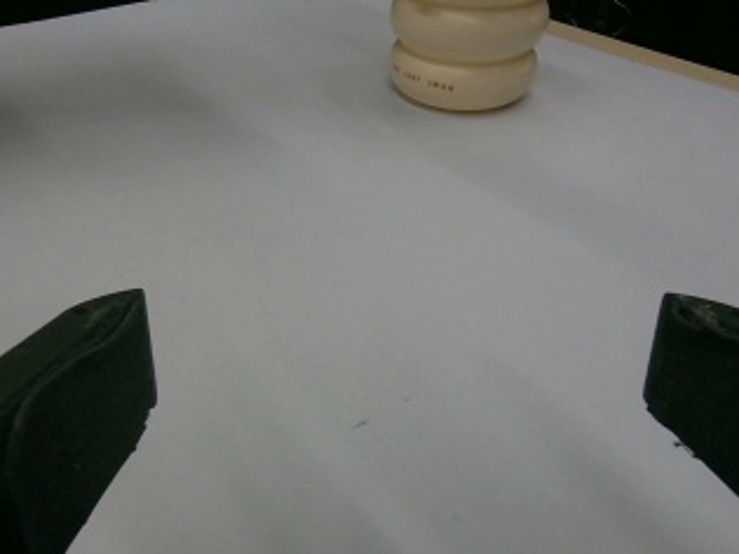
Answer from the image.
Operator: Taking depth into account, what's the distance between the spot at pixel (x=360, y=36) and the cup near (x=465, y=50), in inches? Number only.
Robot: 6.9
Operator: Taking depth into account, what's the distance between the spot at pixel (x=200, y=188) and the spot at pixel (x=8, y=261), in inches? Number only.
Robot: 3.9
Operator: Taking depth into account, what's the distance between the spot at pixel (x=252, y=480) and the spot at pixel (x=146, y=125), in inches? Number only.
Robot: 10.3
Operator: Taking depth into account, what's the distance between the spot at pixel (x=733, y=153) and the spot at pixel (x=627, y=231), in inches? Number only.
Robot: 4.6
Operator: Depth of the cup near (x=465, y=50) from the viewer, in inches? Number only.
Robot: 12.3
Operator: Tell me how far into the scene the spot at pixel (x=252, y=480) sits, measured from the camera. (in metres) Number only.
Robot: 0.159
